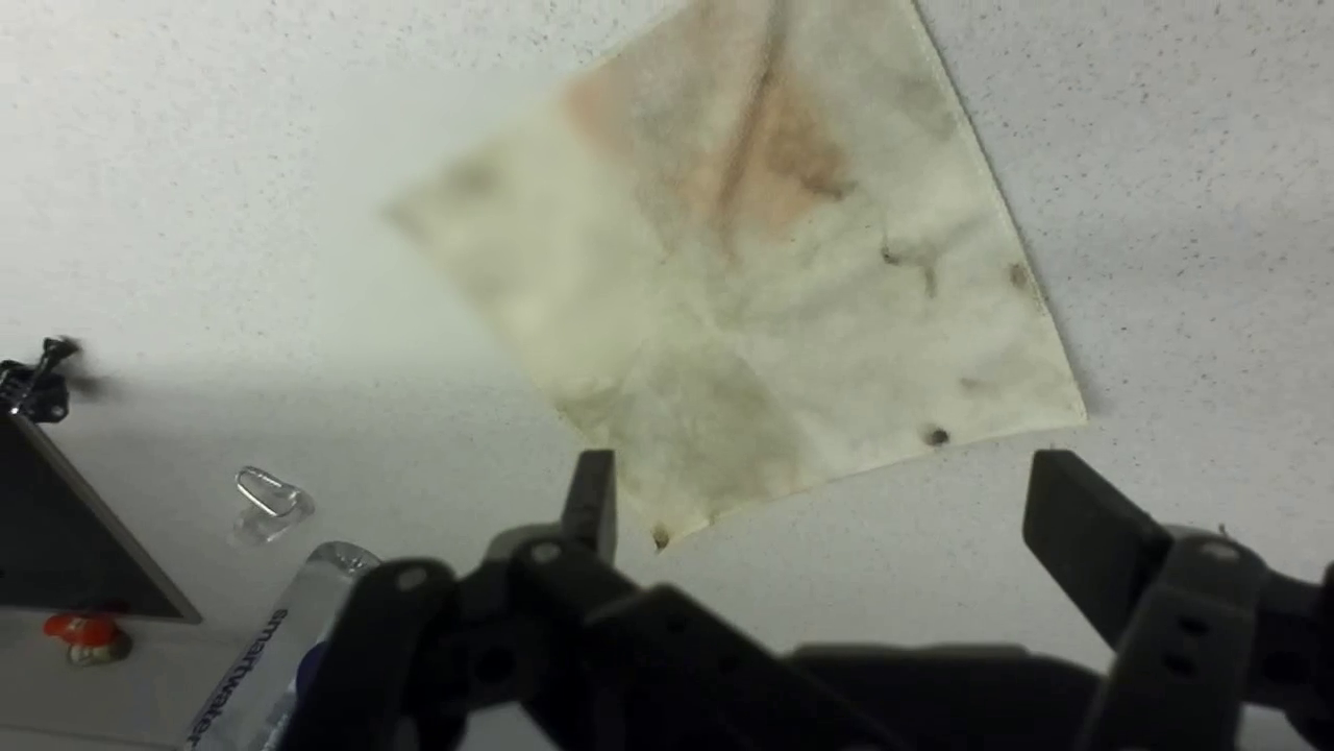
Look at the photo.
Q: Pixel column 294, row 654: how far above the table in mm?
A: around 108 millimetres
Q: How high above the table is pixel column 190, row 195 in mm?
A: around 0 millimetres
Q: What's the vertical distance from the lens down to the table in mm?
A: around 364 millimetres
